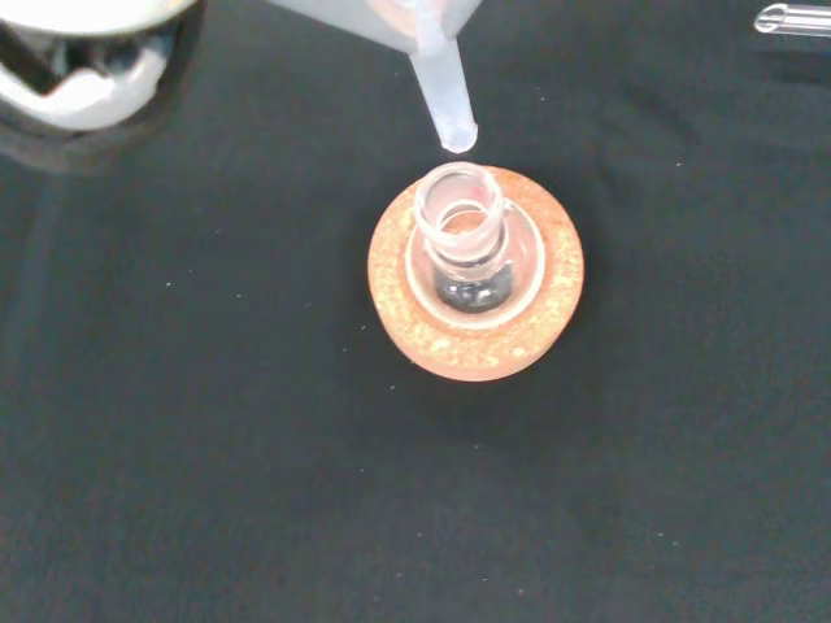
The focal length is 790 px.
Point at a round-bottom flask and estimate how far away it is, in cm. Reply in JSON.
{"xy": [474, 260], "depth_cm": 24.6}
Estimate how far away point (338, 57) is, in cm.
34.1
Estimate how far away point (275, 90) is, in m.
0.339
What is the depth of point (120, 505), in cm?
29.9
